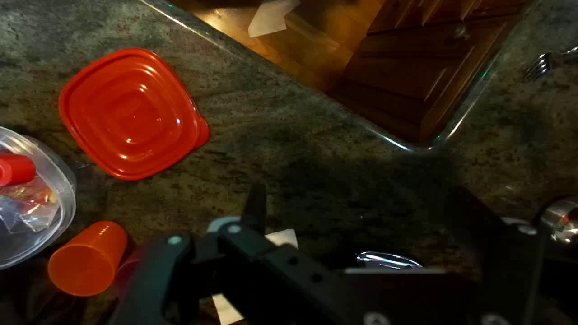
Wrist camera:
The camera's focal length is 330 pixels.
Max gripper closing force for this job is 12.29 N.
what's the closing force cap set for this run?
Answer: 12.29 N
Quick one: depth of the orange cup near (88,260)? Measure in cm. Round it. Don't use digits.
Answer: forty-six centimetres
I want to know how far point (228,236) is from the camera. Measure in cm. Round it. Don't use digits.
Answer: eleven centimetres
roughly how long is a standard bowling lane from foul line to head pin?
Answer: It's about 18.3 m, or 60 ft.
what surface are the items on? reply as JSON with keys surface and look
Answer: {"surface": "countertop", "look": "dark, mottled, stone-like"}
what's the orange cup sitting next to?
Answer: It's next to a clear round bowl-like container with some items in it.
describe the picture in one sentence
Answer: A wrist or gripper camera looks down at a dark mottled counter with a red lid-like item, a cup, a clear container and some shiny metal items, with a wood floor and cabinet visible beyond the edge.
